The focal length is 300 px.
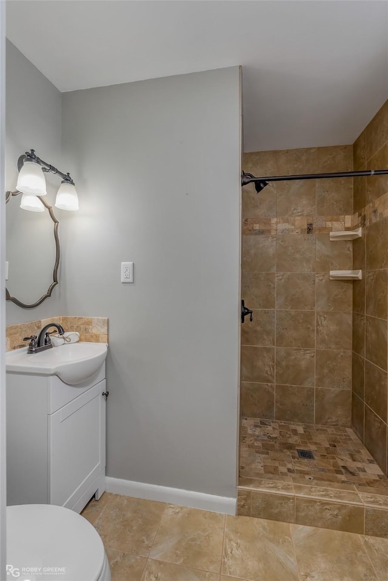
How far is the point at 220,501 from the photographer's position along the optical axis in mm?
1646

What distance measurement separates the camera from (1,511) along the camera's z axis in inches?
12.9

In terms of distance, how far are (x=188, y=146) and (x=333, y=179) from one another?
57.4 inches

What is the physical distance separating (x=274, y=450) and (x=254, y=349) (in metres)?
0.82

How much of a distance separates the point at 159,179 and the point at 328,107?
1274 millimetres

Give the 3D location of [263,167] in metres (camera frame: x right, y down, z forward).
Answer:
(0.62, -1.10, 2.63)

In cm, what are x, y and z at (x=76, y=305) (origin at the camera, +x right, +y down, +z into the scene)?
(-74, 9, 186)

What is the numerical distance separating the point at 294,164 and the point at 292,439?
89.0 inches

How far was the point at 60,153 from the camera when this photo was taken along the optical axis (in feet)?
6.08

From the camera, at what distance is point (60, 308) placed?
74.1 inches

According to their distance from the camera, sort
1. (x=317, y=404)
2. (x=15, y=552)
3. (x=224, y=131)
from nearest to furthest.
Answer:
(x=15, y=552)
(x=224, y=131)
(x=317, y=404)

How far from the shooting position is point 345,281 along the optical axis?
8.16 feet

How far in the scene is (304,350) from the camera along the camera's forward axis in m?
2.56

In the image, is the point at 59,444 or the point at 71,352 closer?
the point at 59,444

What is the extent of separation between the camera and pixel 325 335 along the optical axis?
2.53 m

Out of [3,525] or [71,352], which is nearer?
[3,525]

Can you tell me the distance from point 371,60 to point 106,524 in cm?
281

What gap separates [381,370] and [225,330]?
44.2 inches

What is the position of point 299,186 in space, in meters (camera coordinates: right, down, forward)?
(0.90, -0.89, 2.54)

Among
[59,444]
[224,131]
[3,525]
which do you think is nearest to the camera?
[3,525]

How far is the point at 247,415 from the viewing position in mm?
2648

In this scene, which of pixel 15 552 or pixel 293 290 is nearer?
pixel 15 552

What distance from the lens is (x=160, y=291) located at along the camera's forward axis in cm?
172
